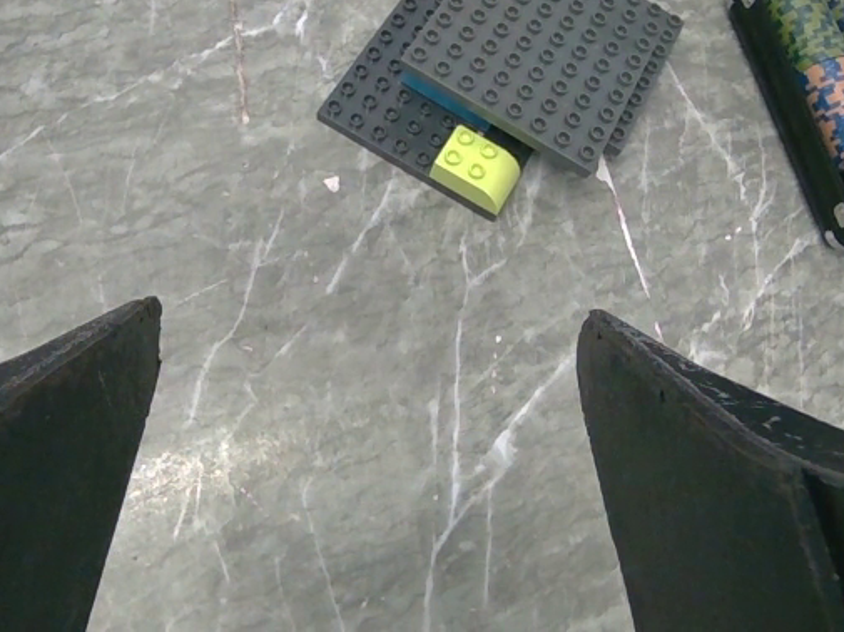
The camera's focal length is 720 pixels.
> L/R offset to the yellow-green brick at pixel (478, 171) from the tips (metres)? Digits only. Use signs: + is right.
0.053
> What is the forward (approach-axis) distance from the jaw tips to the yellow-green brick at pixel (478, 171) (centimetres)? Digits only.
21.7
